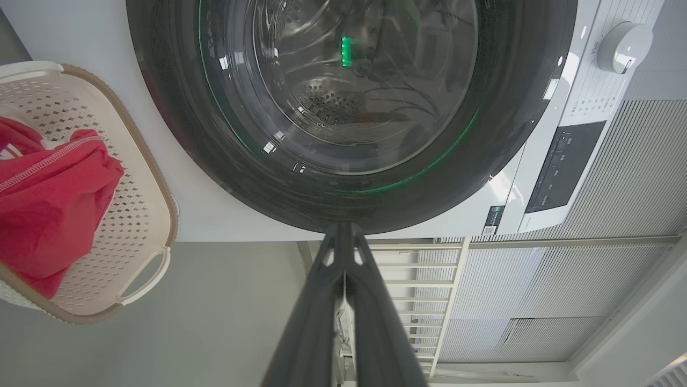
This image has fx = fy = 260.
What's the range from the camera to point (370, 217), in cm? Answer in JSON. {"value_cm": 42.6}
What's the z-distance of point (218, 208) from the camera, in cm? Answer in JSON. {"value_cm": 44.9}
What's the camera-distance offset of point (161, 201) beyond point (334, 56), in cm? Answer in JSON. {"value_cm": 8.0}
